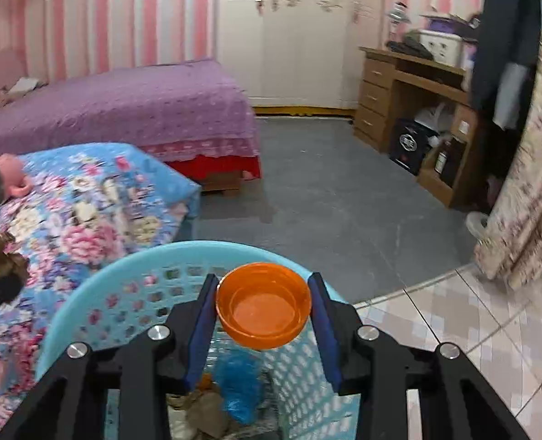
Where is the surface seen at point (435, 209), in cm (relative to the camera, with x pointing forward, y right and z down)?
(131.4, 87.9, -4.9)

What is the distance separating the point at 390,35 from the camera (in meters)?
1.876

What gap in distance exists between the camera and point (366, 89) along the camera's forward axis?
1897mm

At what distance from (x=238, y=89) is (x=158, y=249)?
3.065 feet

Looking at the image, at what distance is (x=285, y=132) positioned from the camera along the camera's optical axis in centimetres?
209.3

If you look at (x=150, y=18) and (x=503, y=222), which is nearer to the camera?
(x=503, y=222)

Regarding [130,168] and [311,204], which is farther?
[311,204]

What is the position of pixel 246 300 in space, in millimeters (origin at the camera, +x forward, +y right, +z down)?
(115, -10, 34)

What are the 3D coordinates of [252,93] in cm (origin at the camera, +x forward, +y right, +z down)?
(230.1, -15.4, -111.6)

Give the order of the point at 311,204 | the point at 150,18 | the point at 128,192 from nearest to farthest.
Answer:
the point at 128,192 < the point at 311,204 < the point at 150,18

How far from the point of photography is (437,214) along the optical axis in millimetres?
1274

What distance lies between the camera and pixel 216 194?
1.305 meters

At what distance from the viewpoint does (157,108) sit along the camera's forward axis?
0.915 meters

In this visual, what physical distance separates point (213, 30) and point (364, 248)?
102.51 inches

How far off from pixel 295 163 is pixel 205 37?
188.3 cm

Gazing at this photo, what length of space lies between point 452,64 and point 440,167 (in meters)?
0.726

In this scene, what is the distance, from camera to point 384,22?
2.124 m

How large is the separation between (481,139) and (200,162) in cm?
138.0

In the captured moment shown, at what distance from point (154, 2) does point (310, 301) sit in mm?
3115

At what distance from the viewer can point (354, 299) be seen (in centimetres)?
84.9

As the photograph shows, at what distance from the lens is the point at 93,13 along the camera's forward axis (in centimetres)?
183.5

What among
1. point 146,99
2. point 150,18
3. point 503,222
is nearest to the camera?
point 503,222

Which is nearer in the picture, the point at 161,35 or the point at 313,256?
the point at 313,256
